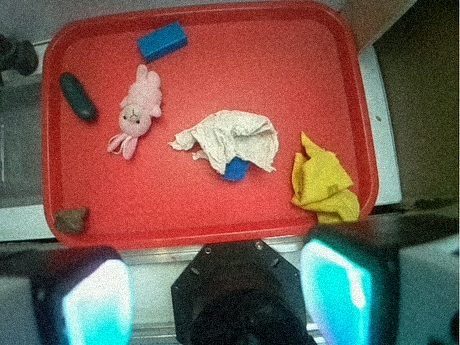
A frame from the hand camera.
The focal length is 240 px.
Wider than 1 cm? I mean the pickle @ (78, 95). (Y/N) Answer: Y
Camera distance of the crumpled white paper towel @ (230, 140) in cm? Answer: Approximately 27.6 cm
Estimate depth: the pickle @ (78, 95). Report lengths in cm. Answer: Approximately 29.6 cm
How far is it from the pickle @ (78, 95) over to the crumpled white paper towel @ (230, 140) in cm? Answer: Approximately 20.4 cm
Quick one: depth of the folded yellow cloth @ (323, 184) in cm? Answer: Approximately 28.2 cm
